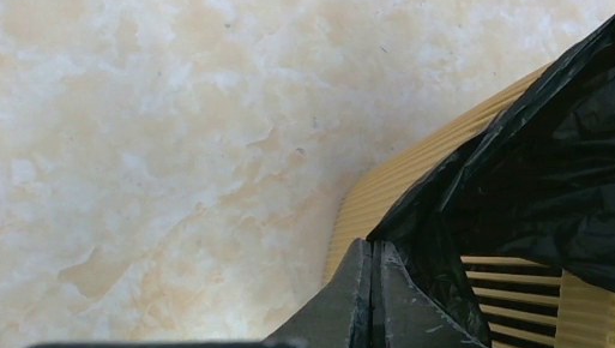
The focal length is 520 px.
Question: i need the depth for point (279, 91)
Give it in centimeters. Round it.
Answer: 41 cm

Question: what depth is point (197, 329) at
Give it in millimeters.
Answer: 371 mm

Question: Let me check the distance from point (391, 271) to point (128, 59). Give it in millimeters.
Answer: 322 mm

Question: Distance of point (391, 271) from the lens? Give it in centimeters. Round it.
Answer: 12 cm

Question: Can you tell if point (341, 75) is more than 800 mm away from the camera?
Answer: no

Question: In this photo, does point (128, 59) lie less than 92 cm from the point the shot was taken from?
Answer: yes

